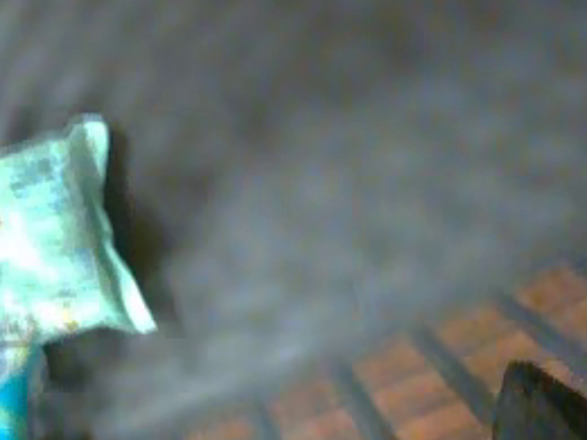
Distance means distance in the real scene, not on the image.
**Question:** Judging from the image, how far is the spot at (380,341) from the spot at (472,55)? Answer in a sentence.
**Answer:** The distance from the spot at (380,341) to the spot at (472,55) is 12.5 cm.

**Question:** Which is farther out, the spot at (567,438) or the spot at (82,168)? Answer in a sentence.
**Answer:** When the spot at (567,438) and the spot at (82,168) are compared by camera distance, the farther is the spot at (82,168).

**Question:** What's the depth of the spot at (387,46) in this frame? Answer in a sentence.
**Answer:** In camera coordinates, the spot at (387,46) has a depth of 30.5 cm.

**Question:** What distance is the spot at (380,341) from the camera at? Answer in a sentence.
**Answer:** From the viewpoint of this photo, the spot at (380,341) is 31.4 cm away.

